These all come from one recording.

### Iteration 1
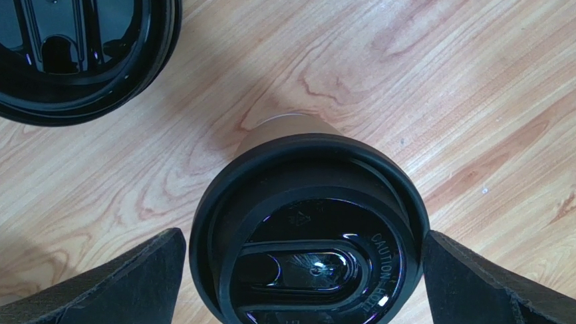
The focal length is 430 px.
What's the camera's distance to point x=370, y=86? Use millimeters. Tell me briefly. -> Roughly 230 mm from the viewpoint.

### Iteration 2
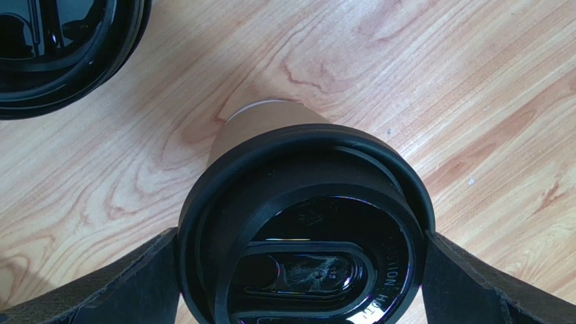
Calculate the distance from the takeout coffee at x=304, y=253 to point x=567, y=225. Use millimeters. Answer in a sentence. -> My estimate is 237 mm.
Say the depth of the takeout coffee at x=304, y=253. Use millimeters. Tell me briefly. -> About 128 mm.
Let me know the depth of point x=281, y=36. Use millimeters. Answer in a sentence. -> It's 205 mm away.
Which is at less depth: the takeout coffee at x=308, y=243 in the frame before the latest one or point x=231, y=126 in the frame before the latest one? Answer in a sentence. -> The takeout coffee at x=308, y=243 in the frame before the latest one is nearer the lens.

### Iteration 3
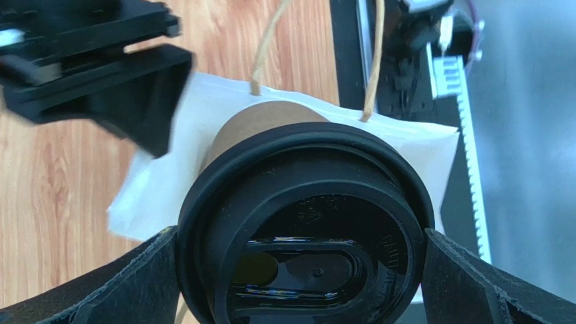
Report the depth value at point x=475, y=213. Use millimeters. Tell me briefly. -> Roughly 532 mm.

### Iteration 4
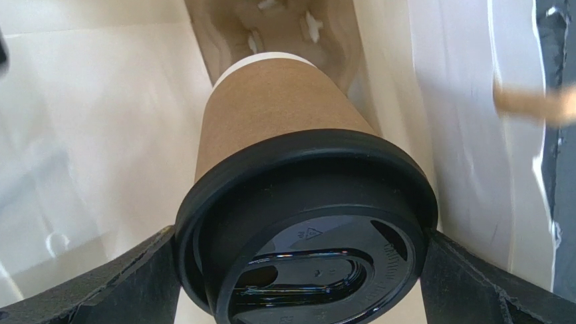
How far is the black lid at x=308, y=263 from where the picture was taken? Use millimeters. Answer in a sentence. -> It's roughly 129 mm from the lens.
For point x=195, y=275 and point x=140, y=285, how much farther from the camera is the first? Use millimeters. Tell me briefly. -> Something like 27 mm.
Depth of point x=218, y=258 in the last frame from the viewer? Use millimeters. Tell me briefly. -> Depth: 121 mm.

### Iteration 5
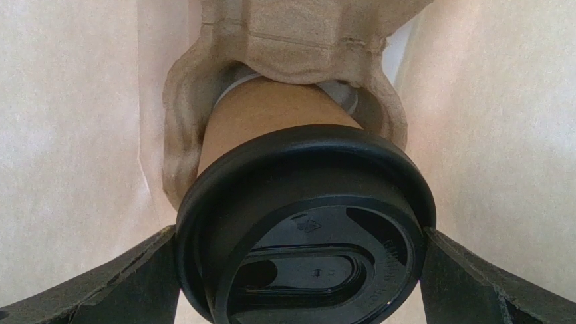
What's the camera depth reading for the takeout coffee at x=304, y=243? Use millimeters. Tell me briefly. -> Depth: 123 mm.
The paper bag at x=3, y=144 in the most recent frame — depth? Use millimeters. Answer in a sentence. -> The depth is 262 mm.
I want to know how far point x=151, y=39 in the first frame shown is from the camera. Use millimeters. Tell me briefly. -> 162 mm or so.

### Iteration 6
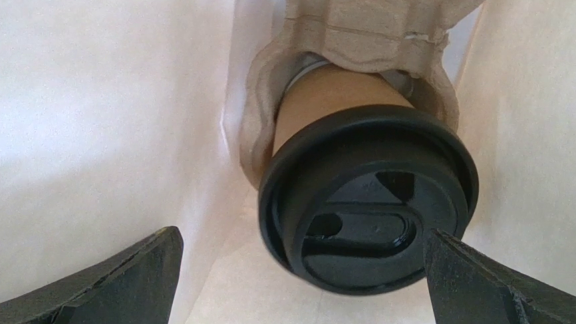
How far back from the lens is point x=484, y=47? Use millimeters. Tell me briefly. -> Somewhere near 226 mm.
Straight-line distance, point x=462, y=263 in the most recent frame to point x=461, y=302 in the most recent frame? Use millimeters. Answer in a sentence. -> That's roughly 11 mm.
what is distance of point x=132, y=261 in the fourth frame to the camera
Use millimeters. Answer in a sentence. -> It's 110 mm away.
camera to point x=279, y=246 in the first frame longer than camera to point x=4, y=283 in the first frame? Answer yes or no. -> no
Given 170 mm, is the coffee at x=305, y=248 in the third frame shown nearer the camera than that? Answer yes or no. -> yes
